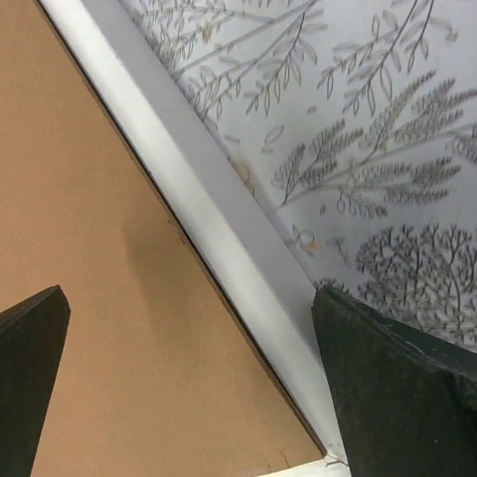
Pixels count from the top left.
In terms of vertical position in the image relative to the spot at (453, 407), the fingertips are further up.
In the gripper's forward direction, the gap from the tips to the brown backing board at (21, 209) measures 8.6 cm.
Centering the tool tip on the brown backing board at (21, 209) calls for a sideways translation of 9.4 cm left.
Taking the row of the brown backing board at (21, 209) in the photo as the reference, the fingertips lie below it.
